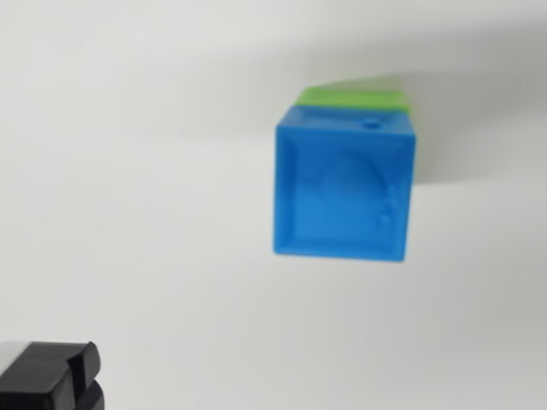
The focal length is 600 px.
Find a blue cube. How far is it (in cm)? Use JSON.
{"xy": [345, 160], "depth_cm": 23.2}
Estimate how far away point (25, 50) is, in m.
0.324
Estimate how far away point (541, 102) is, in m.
0.329
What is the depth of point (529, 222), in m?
0.349
